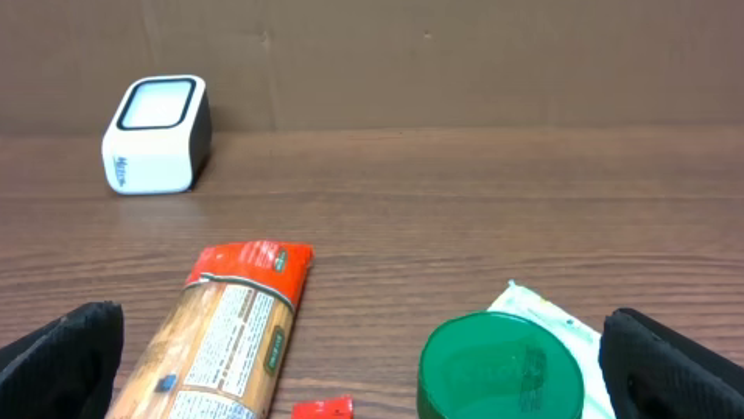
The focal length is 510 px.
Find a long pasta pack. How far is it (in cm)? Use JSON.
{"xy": [201, 382], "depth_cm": 26.2}
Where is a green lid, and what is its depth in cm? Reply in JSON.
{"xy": [498, 373], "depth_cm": 19.7}
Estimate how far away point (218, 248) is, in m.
0.368
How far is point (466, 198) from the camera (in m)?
0.475
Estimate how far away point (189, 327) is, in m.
0.297
